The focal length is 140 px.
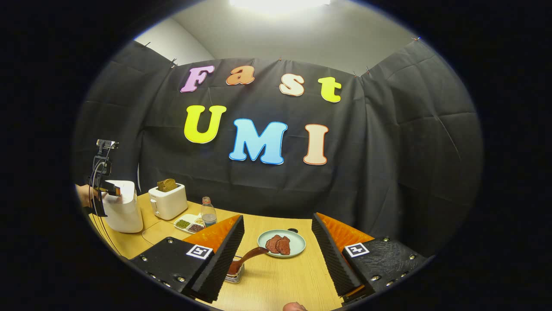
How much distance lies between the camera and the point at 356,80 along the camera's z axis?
907mm

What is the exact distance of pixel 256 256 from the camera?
382 millimetres

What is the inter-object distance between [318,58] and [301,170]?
1.326 metres

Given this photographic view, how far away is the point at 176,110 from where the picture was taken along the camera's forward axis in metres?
0.854

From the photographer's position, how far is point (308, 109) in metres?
0.924

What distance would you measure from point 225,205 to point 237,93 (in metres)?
0.923

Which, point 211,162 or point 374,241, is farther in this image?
point 211,162

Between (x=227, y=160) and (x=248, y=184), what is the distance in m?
0.229

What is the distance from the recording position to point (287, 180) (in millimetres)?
888

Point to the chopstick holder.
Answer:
(237, 276)

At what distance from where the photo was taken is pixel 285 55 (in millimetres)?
1020

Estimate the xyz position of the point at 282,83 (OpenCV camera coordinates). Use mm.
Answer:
(38, -648, 927)

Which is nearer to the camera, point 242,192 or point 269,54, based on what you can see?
point 242,192

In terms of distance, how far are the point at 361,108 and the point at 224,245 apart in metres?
1.142

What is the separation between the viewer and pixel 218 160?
0.885 metres

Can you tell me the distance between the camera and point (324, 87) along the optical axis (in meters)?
0.935

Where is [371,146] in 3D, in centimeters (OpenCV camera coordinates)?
(57.8, -7.9, 70.8)

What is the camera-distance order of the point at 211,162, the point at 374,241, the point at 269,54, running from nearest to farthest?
the point at 374,241
the point at 211,162
the point at 269,54
